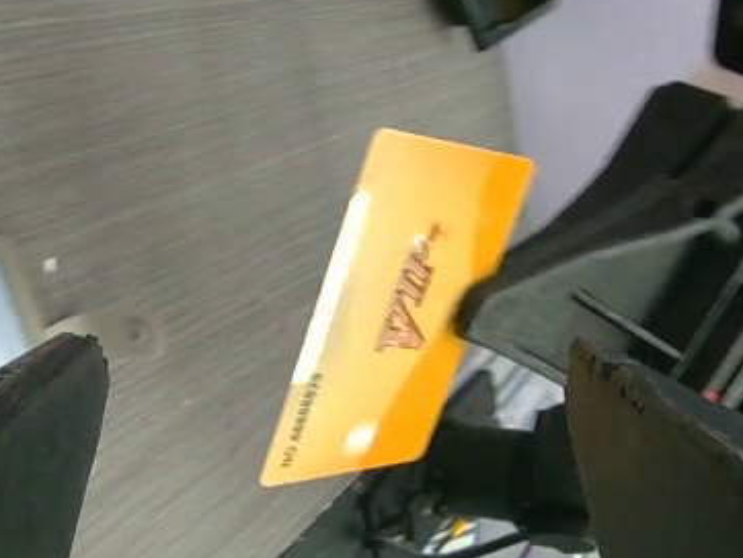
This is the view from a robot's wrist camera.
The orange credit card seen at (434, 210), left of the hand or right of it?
Right.
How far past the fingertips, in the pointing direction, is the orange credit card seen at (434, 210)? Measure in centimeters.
3.9cm.
